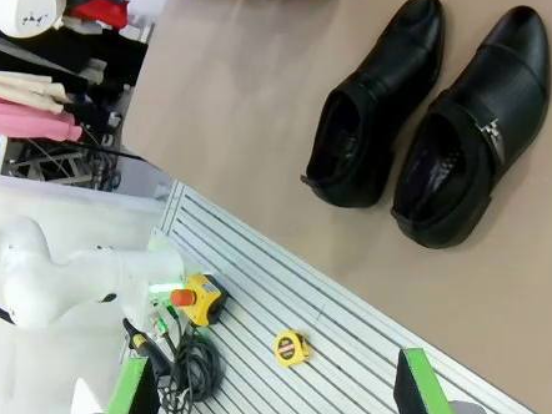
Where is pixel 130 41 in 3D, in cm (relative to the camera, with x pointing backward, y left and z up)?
(-183.2, 63.1, 72.9)

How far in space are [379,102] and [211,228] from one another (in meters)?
0.582

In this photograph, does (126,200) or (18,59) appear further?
(126,200)

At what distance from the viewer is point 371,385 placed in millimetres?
649

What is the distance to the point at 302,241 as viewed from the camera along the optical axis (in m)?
0.603

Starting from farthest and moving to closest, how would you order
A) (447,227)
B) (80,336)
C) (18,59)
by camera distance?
(80,336), (18,59), (447,227)

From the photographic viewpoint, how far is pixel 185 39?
0.872 meters

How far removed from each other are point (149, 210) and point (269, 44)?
1612 mm

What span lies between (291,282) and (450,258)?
1.227ft

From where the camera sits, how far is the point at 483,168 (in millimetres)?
377

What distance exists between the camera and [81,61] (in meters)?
1.675

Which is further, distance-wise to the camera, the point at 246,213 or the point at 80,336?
the point at 80,336

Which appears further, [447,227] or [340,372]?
[340,372]

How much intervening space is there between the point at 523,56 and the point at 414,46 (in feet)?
0.418

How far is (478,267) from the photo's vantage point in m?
0.436

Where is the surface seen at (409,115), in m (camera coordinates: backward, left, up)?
(-0.499, -0.152, 0.106)

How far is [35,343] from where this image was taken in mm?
1888

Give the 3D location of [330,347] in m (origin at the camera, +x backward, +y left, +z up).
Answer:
(-0.713, -0.089, -0.228)

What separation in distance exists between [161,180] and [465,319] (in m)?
2.343

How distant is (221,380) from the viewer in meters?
0.880

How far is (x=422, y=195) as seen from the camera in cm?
40.6

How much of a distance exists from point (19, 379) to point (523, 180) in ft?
7.413

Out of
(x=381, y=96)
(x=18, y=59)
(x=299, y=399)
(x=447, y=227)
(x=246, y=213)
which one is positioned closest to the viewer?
(x=447, y=227)
